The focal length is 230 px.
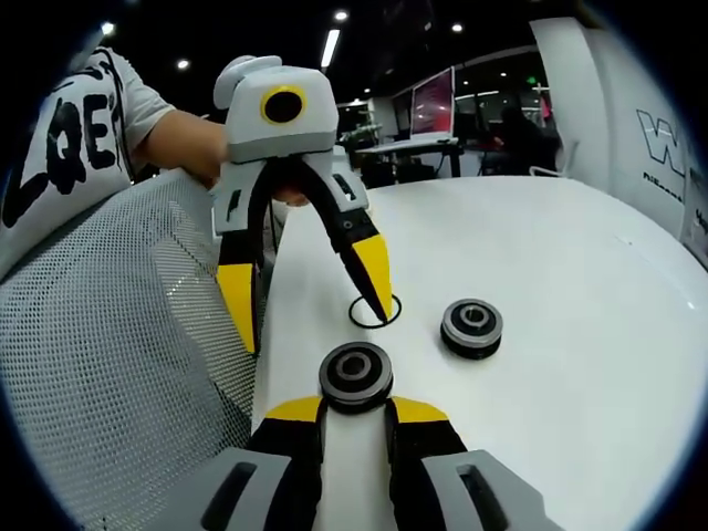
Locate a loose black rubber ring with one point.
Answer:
(375,311)

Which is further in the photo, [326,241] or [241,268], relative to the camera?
[326,241]

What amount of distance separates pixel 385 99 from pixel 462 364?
4.907 m

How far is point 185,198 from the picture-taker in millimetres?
197

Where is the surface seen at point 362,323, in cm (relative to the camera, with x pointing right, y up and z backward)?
(0.3, -3.3, -18.0)

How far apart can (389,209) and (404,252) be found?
0.167m

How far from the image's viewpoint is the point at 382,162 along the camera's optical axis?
2.629 meters

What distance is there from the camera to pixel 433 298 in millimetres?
189

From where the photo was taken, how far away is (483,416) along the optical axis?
100 mm

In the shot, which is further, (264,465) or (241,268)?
(241,268)

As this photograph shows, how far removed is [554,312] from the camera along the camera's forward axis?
0.143 m

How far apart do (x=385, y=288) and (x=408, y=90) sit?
190.11 inches

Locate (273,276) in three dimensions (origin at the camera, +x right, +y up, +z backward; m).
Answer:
(-0.100, 0.006, -0.266)

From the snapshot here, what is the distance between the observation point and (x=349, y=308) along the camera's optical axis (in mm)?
197

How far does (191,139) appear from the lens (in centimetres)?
18.7

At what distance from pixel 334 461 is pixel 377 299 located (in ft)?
0.308

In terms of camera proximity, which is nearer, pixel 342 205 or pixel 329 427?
pixel 329 427

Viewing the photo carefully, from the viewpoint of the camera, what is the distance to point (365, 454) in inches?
3.84
